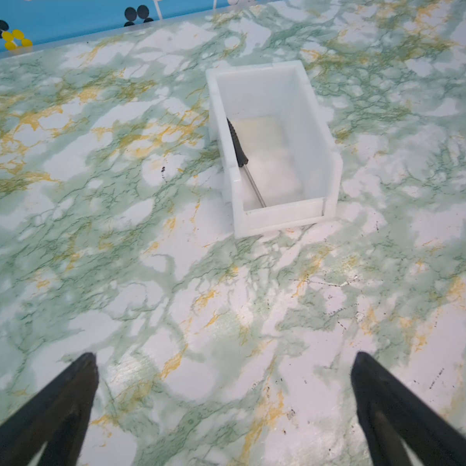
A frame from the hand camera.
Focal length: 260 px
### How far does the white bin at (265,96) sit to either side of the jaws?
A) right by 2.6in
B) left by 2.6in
A

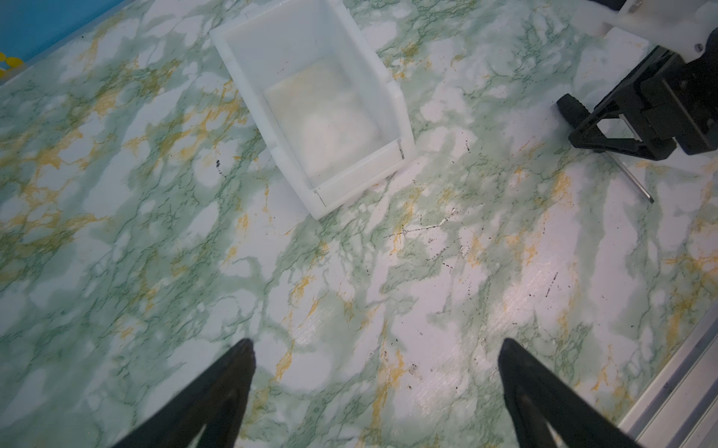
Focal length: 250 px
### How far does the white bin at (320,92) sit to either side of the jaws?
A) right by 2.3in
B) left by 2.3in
B

